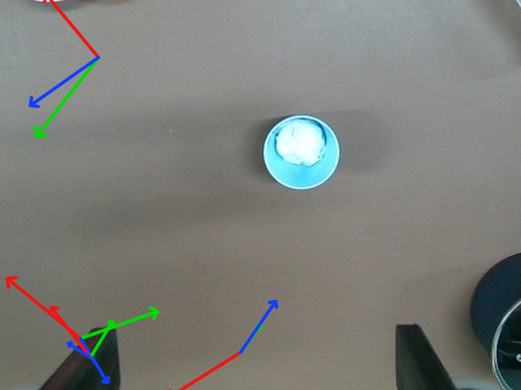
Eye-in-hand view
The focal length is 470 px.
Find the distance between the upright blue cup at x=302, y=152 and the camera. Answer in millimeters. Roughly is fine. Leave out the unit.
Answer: 543
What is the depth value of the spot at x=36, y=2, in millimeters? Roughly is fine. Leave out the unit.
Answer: 530
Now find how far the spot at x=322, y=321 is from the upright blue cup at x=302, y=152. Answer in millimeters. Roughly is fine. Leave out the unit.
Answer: 234
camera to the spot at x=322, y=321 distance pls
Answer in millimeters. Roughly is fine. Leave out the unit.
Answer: 631
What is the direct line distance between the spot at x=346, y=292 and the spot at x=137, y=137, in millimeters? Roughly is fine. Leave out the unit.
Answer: 327
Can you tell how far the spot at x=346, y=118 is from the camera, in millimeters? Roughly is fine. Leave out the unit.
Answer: 547
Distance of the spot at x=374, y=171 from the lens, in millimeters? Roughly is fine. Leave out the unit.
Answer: 564
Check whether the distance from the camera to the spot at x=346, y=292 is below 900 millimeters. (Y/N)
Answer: Y.
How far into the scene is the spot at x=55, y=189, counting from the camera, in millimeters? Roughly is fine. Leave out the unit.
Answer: 598
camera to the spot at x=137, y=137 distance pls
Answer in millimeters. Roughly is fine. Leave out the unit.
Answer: 570
